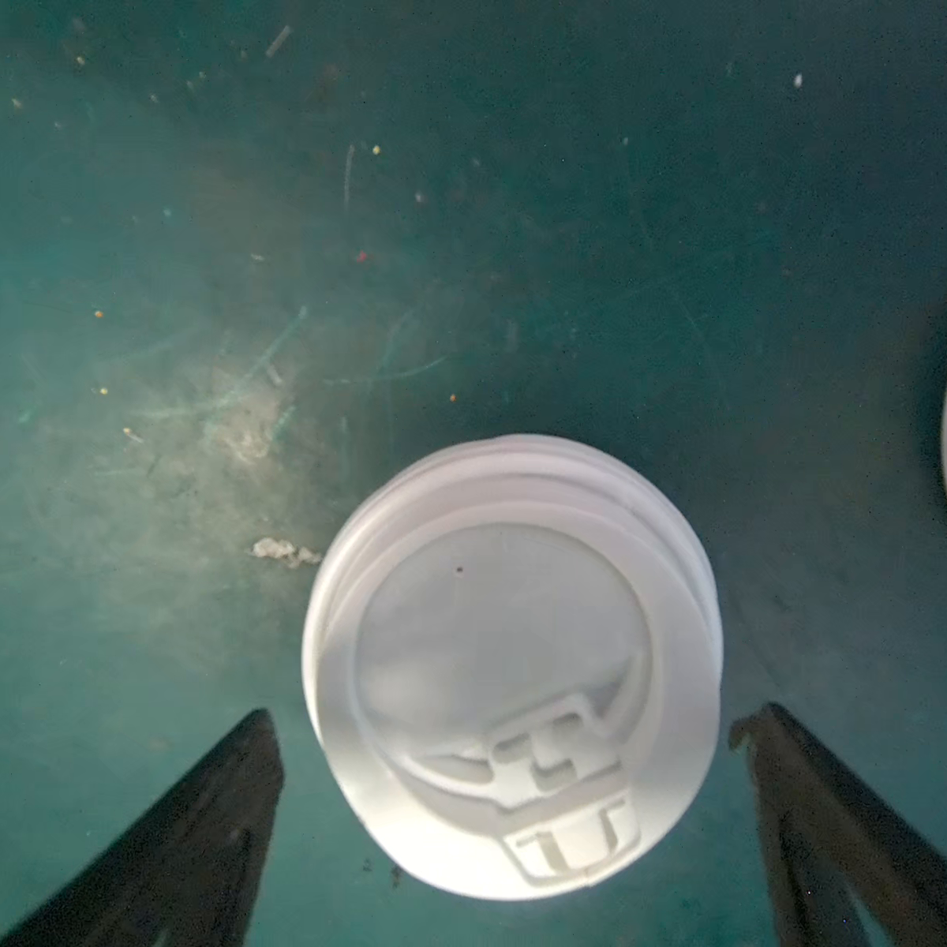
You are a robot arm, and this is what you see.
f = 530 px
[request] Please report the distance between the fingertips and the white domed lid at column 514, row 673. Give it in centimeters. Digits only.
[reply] 1.3
